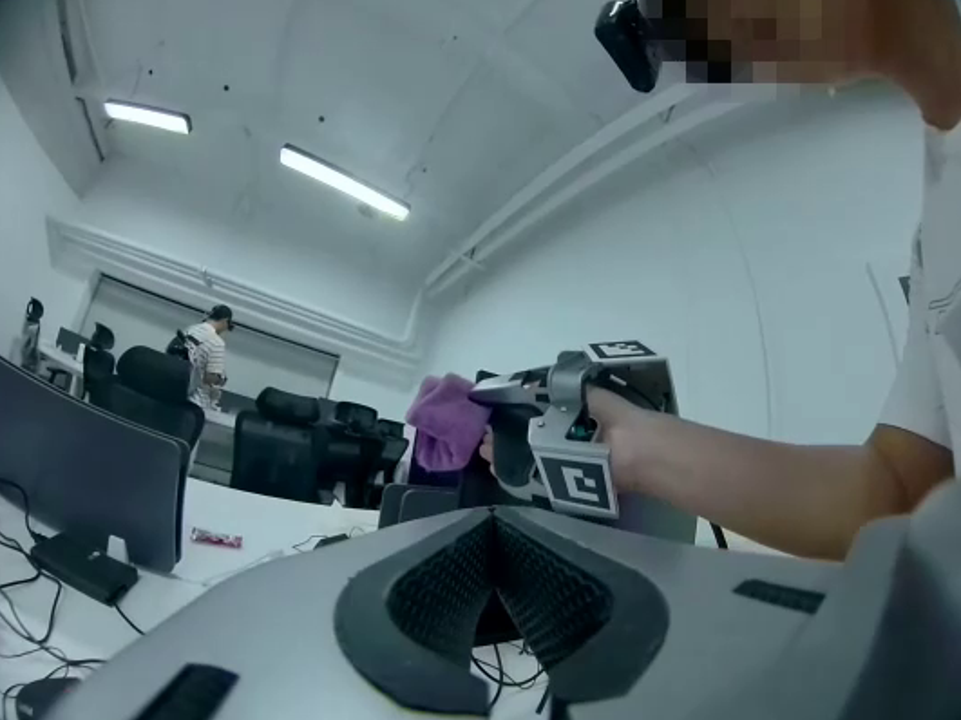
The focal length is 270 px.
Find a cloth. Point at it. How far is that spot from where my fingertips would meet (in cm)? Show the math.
Where the fingertips would meet: pixel (512, 499), depth ≈ 11.0 cm
Cloth: pixel (447, 424), depth ≈ 27.0 cm
Ahead = object depth - fingertip depth = 27.0 - 11.0 = 16.0 cm
Right of the fingertips ≈ -5.4 cm
Down from the fingertips ≈ -0.3 cm
Distance = sqrt(ahead^2 + right^2 + down^2) = sqrt(16.0^2 + (-5.4)^2 + (-0.3)^2) = 16.9 cm
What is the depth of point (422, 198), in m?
2.559
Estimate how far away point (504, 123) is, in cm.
172.4
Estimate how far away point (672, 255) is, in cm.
123.1
